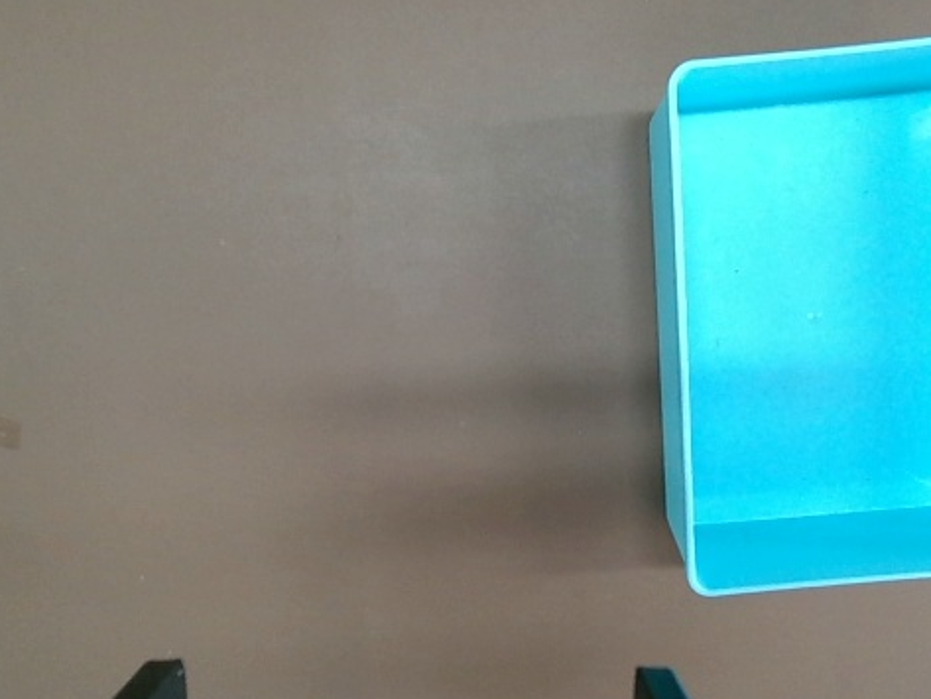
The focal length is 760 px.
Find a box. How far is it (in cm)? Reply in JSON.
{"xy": [876, 207], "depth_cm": 52.9}
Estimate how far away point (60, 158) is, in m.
0.535
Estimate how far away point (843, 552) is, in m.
0.511
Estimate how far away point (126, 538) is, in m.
0.586
